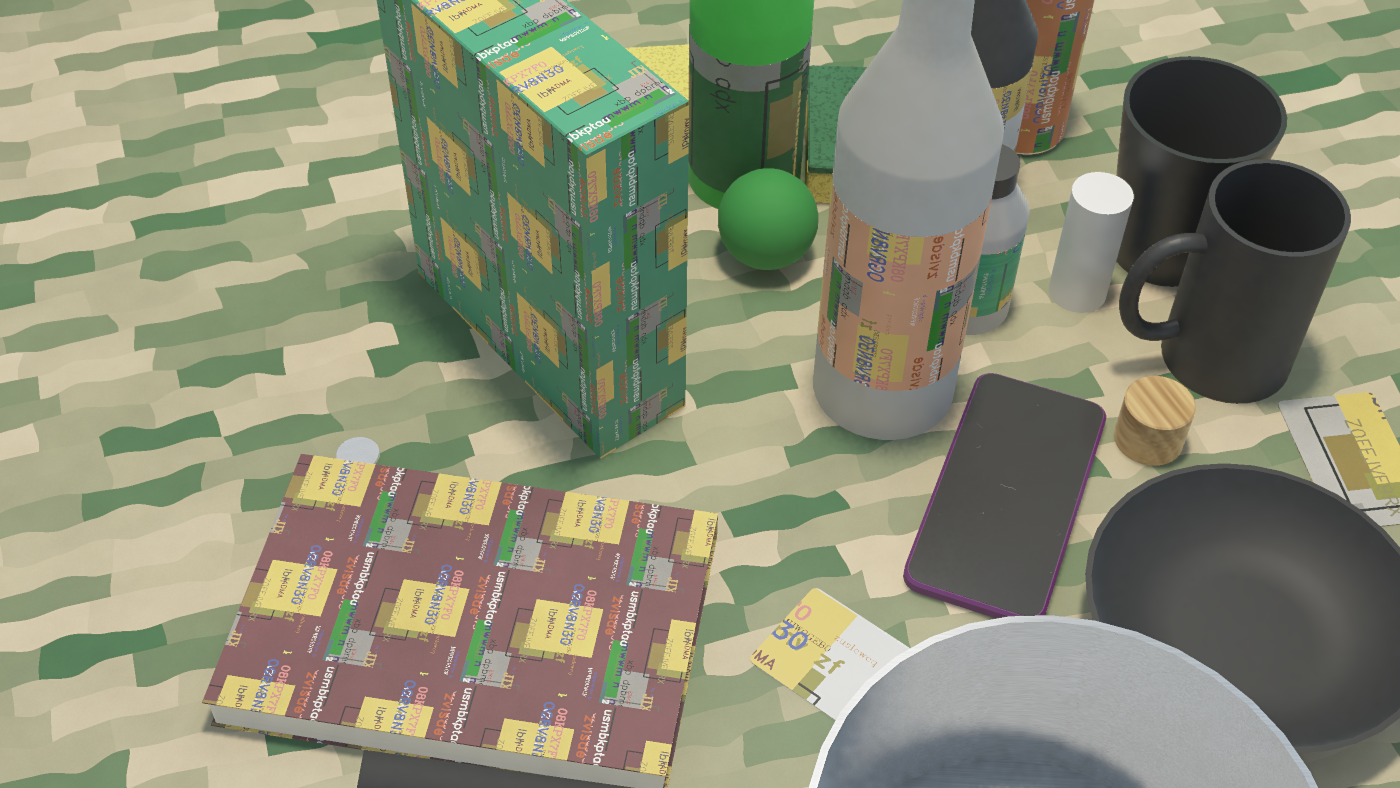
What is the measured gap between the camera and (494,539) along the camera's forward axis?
85.8 cm

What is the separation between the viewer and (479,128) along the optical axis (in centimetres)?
83.2

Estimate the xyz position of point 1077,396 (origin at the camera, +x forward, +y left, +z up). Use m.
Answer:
(0.950, -0.203, -0.001)

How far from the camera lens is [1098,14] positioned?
3.813 feet

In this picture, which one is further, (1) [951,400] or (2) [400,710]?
(1) [951,400]

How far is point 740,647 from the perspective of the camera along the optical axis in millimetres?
846

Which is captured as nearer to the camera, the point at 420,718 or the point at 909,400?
the point at 420,718

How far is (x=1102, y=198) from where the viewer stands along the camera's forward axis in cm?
93.9

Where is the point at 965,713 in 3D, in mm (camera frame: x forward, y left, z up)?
(769, -116, -139)

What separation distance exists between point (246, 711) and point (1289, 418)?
55.4cm

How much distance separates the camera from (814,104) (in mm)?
1054

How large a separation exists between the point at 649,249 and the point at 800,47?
19.3cm

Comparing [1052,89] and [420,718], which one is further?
[1052,89]

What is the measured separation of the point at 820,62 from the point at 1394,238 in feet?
1.190

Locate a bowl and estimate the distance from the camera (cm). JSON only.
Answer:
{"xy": [1261, 593], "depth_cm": 86.5}

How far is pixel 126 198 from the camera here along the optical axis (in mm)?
1038

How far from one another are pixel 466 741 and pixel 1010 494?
11.89 inches

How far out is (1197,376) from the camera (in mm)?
944

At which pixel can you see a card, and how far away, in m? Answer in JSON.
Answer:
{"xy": [1349, 450], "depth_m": 0.928}
